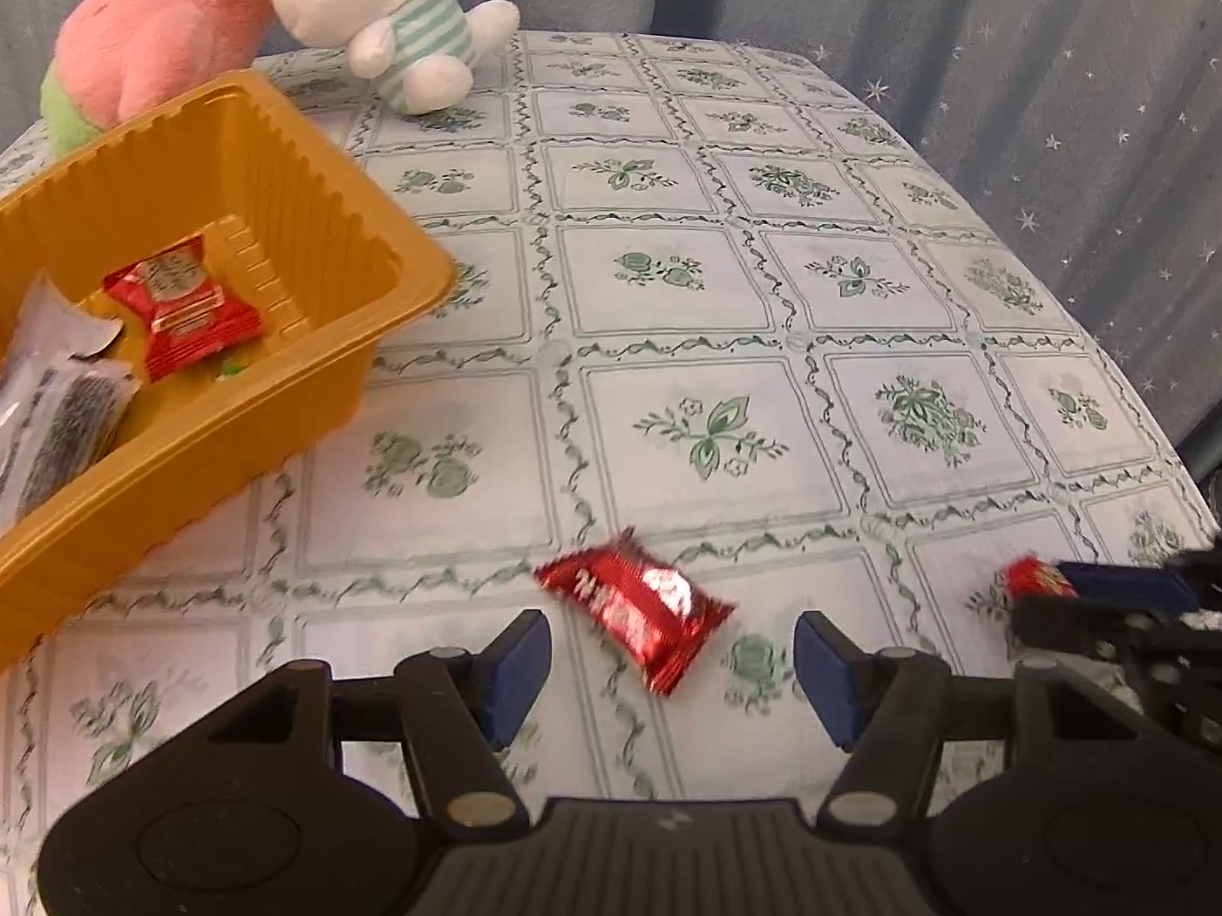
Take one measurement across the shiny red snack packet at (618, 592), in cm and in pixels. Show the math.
Real span ≈ 4.8 cm
Opposite edges: (567, 554), (698, 653)
Apparent span = √((698 - 567)² + (653 - 554)²) = 164 px
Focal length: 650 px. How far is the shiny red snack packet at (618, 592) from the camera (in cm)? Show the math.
Distance = focal length · real span / apparent span = 650 · 4.8 / 164 = 19.0 cm
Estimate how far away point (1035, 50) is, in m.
0.528
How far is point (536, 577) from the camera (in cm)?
18.6
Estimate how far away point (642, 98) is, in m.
0.394
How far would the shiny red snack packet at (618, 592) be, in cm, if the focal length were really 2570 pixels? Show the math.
Distance = focal length · real span / apparent span = 2570 · 4.8 / 164 = 75.2 cm
